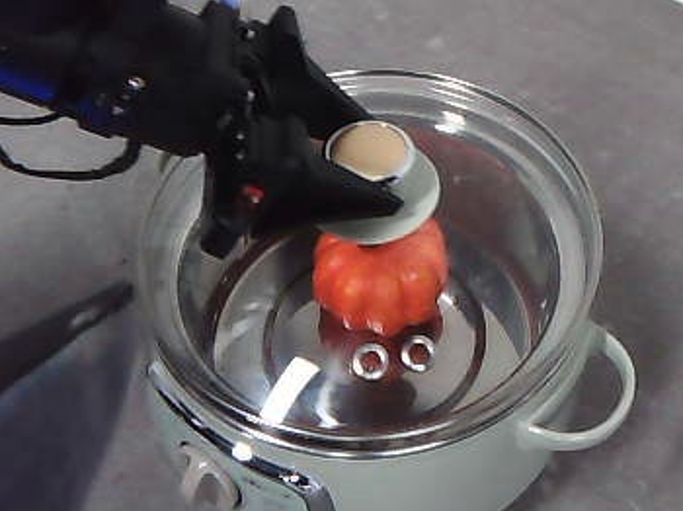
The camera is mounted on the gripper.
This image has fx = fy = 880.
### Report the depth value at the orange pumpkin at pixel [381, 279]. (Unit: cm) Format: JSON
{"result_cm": 49.3}

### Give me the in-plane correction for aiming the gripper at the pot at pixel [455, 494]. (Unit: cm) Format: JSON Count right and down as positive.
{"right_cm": 0.3, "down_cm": 24.7}

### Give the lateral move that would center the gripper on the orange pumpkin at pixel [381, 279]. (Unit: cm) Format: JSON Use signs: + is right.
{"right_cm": -3.8}

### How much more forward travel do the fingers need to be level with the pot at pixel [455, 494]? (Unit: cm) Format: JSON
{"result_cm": 22.4}

